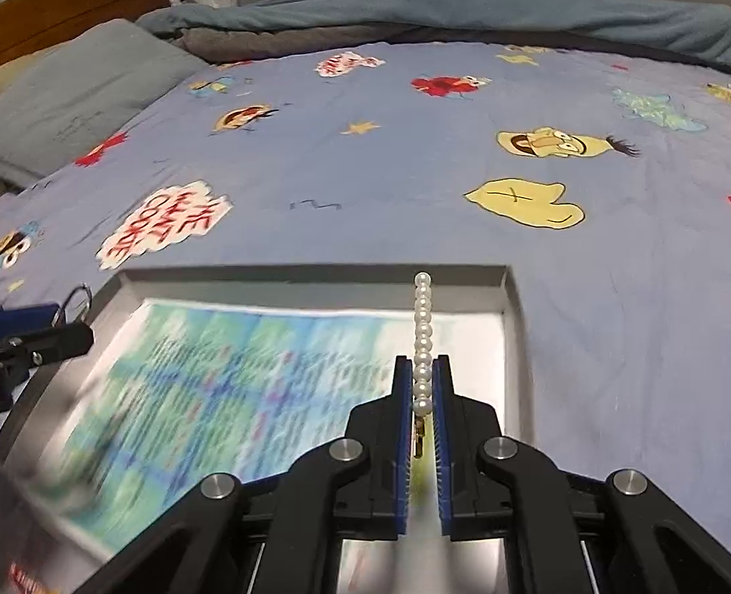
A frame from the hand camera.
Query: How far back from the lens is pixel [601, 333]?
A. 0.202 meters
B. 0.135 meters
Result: A
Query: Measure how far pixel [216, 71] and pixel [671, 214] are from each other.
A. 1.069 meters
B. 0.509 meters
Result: A
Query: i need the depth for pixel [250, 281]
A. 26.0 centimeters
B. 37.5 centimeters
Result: A
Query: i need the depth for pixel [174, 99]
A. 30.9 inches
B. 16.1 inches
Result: A
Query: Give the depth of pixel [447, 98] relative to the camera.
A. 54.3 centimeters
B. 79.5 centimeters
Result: A
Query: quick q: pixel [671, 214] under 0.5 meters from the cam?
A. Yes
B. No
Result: A
